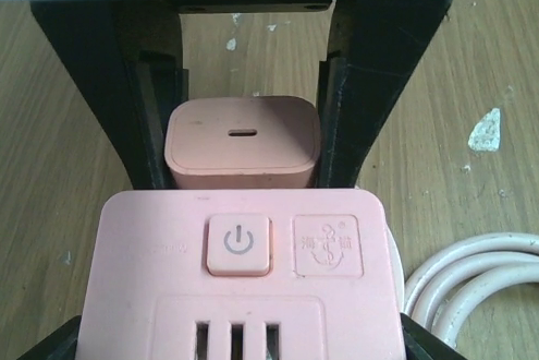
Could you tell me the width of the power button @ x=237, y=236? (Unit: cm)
Approximately 1.2 centimetres
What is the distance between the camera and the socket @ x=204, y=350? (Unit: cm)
Approximately 7.7 centimetres
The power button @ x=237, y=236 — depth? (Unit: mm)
Approximately 83 millimetres
